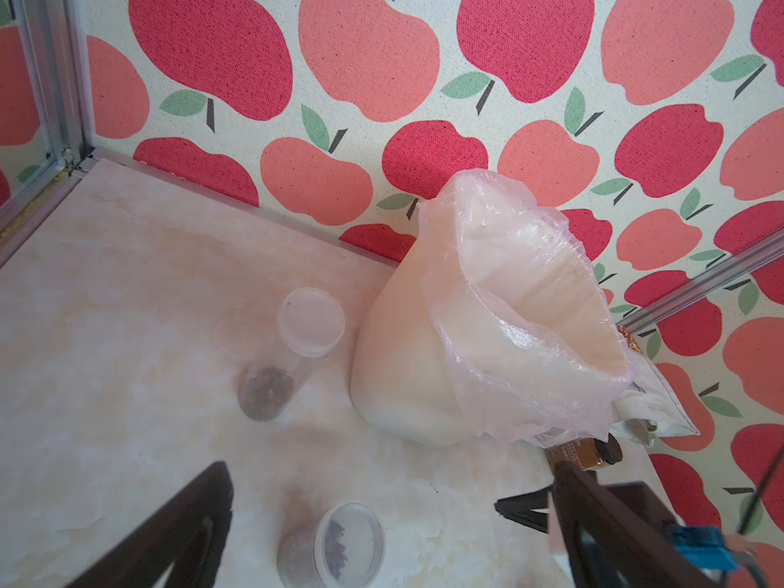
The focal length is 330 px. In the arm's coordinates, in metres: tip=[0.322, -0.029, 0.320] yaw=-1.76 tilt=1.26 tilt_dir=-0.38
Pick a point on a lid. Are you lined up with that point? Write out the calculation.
Lid: pixel (309, 319)
Going straight down, the gripper lands at: (224, 564)
Error right in the image ≈ -0.005 m (measured parallel to the ground, though from here the point appears right of the landing spot)
Error up in the image ≈ 0.137 m
Image right, in the arm's axes = (cos(yaw), sin(yaw)) = (cos(-1.76), sin(-1.76)) = (-0.188, -0.982)
Image up, in the arm's axes = (-sin(yaw), cos(yaw)) = (0.982, -0.188)
Move = error right * image right + error up * image up = -0.005 * (-0.188, -0.982) + 0.137 * (0.982, -0.188) = (0.135, -0.021) m
Target = tip + move = (0.322, -0.029) + (0.135, -0.021) = (0.457, -0.050) m
Length of the move = sqrt(0.135^2 + (-0.021)^2) = 0.137 m
Lined up (within 0.02 m)? 0.137 >= 0.02, so no
